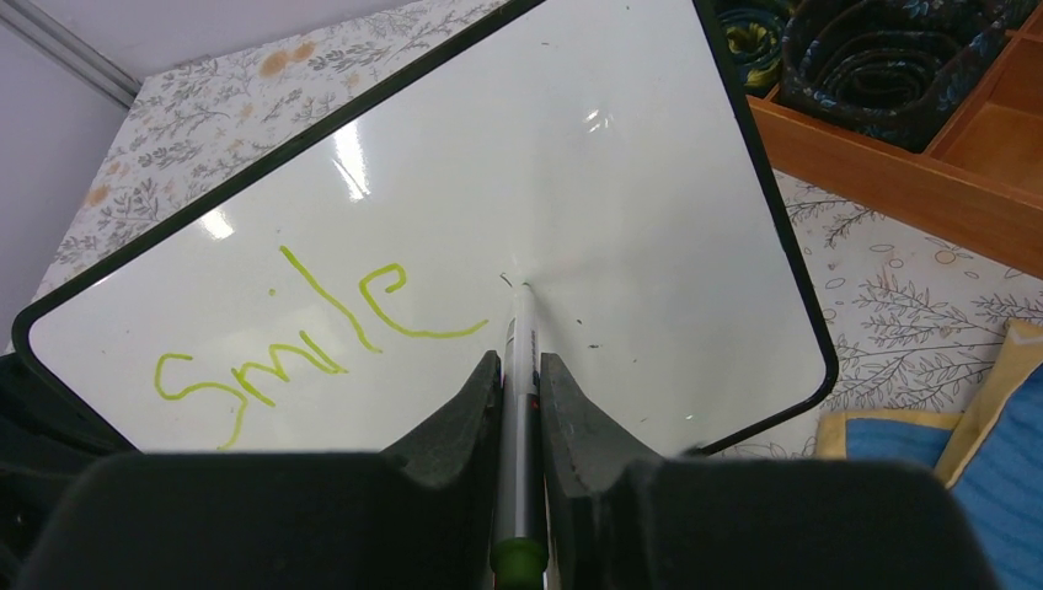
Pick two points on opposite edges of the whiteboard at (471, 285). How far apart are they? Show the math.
Physical size ≈ 28.9 cm
Edges: (127, 439), (751, 161)
Size in pixels = √((751 - 127)² + (439 - 161)²) = 683 px
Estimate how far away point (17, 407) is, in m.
0.228
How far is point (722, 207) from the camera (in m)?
0.196
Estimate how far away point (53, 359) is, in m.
0.222
